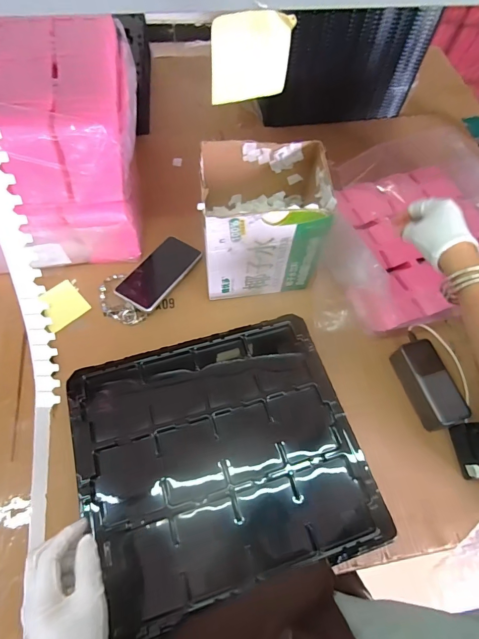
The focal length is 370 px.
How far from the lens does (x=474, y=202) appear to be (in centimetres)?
69.8

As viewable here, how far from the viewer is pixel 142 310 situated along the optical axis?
0.619 metres

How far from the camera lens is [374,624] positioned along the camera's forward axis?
0.292m

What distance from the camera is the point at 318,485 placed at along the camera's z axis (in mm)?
495

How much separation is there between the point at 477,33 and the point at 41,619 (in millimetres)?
2363

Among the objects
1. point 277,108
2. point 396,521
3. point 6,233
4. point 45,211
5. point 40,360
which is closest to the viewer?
point 6,233

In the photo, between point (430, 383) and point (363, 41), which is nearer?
point (430, 383)

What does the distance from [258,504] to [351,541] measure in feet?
0.400

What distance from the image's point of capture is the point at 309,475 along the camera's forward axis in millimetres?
502

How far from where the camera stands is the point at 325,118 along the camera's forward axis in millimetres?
894

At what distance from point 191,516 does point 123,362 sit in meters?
0.234

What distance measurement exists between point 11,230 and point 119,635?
1.490 feet

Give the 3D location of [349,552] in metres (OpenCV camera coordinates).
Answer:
(0.136, 0.287, 0.454)

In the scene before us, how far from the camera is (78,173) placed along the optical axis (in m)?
0.519

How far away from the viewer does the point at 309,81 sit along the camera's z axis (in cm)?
80.5

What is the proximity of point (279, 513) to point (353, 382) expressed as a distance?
228 mm

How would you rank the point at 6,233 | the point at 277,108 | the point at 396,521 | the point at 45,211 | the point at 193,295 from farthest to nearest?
1. the point at 277,108
2. the point at 193,295
3. the point at 45,211
4. the point at 396,521
5. the point at 6,233

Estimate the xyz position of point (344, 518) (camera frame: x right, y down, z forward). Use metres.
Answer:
(0.136, 0.257, 0.476)

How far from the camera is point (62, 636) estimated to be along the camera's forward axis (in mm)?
316

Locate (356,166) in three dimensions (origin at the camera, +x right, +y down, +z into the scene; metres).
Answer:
(0.228, -0.298, 0.719)

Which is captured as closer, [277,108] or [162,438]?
[162,438]

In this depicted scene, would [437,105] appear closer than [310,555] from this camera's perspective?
No

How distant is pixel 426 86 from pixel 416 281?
2.298ft
